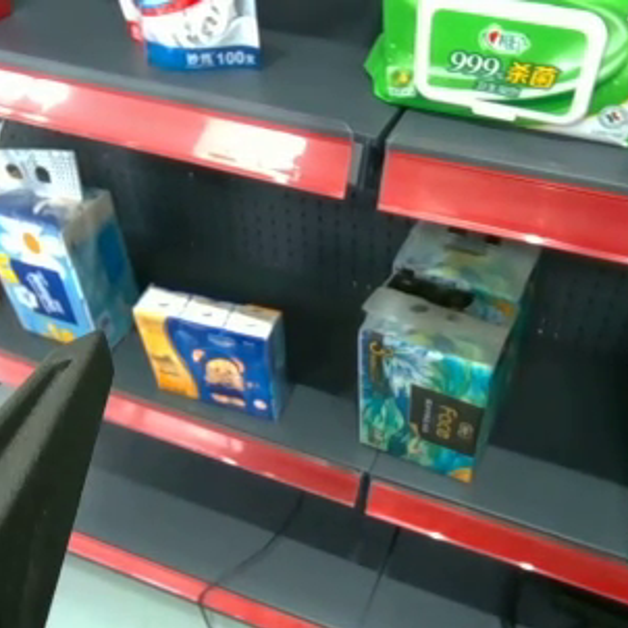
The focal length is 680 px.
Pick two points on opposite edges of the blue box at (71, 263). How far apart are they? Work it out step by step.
Actual span ~ 14.9 cm
Edge pixels: (3, 284), (122, 249)
Apparent span = sqrt((122 - 3)**2 + (284 - 249)**2) = 124 px
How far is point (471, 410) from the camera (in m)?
0.64
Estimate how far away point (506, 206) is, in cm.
43.7
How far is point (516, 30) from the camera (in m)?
0.41
